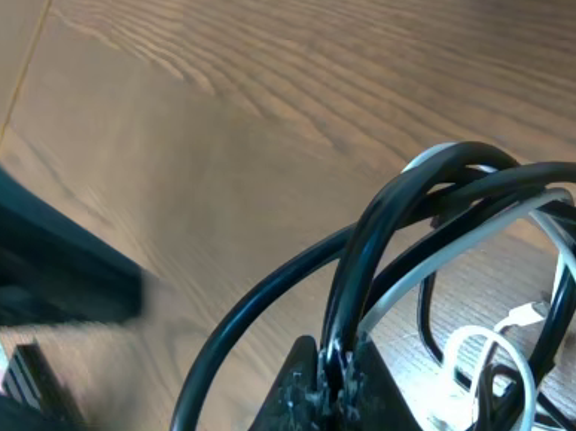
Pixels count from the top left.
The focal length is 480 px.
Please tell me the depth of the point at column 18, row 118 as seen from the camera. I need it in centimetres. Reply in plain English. The point at column 18, row 118 is at a depth of 80.9 cm.
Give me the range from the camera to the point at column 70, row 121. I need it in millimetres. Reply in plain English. The point at column 70, row 121 sits 675 mm from the camera.
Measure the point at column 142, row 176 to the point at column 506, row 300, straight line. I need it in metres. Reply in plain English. The straight-line distance between the point at column 142, row 176 and the point at column 506, row 300 is 0.399 m.
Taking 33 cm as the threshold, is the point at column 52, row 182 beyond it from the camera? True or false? True.
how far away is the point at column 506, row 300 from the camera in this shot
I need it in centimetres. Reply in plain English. The camera is separated from the point at column 506, row 300 by 26.1 cm.
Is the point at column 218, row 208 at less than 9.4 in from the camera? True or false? False.
